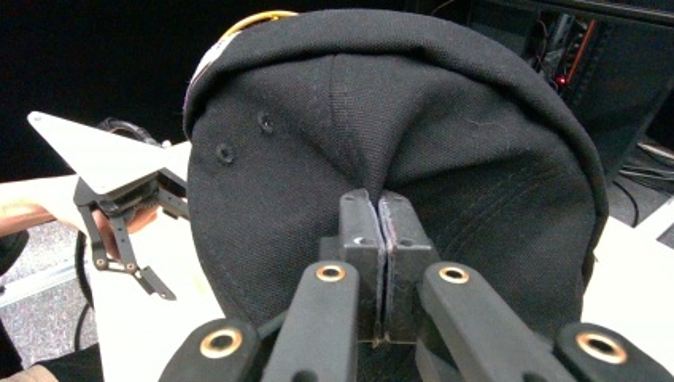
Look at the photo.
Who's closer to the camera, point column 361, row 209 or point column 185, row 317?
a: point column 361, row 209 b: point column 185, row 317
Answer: a
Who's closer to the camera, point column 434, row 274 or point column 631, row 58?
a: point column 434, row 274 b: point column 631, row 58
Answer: a
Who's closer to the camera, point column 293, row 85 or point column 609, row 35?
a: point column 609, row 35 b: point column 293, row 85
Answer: b
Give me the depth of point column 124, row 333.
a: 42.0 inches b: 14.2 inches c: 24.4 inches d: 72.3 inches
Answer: b
